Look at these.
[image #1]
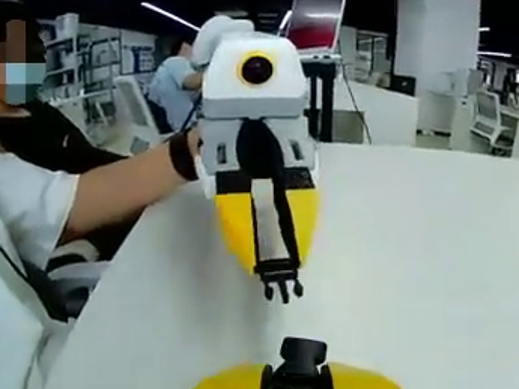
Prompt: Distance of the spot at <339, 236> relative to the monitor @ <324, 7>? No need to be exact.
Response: Roughly 676 millimetres

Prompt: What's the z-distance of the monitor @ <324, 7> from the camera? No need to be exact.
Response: Roughly 711 millimetres

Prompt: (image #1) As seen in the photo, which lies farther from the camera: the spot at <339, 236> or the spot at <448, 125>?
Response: The spot at <448, 125>

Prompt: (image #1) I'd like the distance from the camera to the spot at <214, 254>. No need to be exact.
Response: Roughly 273 millimetres

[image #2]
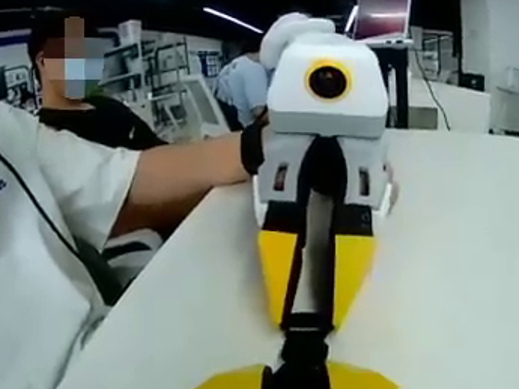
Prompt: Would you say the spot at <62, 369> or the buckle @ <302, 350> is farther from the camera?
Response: The spot at <62, 369>

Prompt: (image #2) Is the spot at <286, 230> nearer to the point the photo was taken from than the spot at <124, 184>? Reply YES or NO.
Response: YES

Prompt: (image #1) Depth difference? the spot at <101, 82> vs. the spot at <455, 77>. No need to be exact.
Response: Roughly 1415 millimetres

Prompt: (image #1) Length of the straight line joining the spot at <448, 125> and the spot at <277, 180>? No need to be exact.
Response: Roughly 4848 millimetres

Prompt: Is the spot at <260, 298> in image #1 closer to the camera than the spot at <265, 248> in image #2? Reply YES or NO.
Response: NO

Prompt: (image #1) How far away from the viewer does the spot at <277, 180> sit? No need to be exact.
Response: Roughly 214 millimetres

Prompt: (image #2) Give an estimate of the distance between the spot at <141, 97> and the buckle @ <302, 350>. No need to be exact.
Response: Roughly 5692 millimetres

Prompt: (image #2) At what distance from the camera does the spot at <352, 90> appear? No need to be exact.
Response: Roughly 172 millimetres

